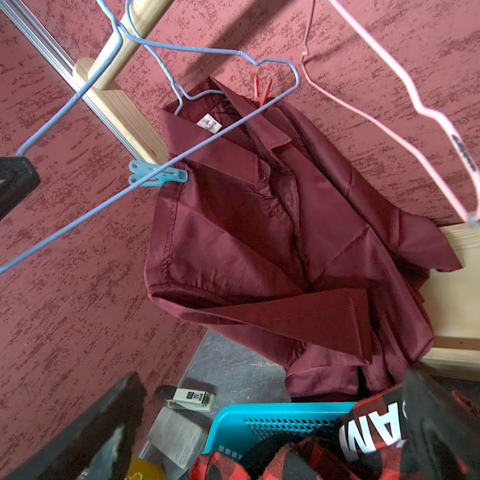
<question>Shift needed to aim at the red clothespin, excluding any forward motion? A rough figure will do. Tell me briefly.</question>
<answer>I'd say 1 inch left and 3 inches up.</answer>
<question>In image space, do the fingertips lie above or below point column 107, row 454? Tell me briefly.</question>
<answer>The fingertips appear above point column 107, row 454 in the picture.</answer>
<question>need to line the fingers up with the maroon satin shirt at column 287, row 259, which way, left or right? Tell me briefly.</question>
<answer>That's right.</answer>
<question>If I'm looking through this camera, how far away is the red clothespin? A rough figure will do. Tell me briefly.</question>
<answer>Maybe 17 inches.</answer>
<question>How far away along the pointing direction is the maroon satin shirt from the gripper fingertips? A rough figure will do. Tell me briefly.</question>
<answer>I'd say 11 inches.</answer>
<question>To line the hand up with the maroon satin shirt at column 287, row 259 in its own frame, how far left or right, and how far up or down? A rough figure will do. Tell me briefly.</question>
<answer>Move the gripper 1 inch right and 5 inches down.</answer>
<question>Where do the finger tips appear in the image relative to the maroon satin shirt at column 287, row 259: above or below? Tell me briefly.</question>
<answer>In the image, the finger tips are below the maroon satin shirt at column 287, row 259.</answer>
